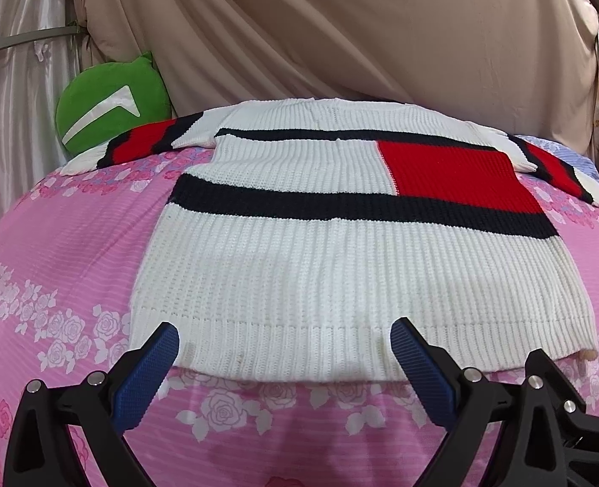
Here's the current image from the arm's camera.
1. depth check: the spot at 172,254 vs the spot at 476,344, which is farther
The spot at 172,254
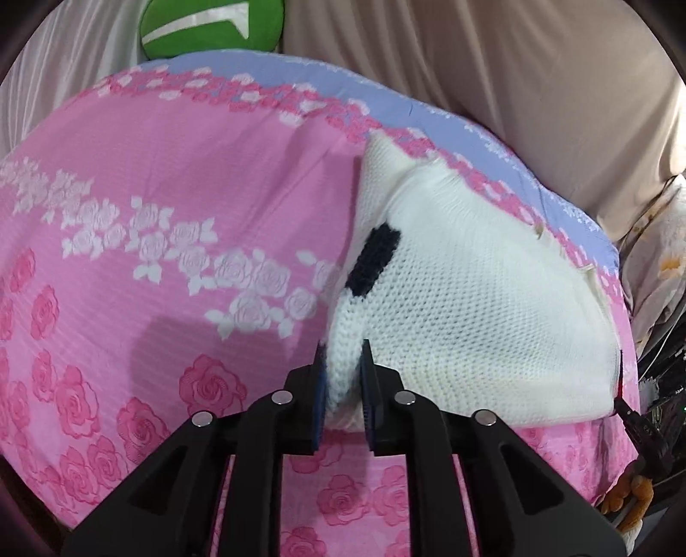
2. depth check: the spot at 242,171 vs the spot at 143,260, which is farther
The spot at 242,171
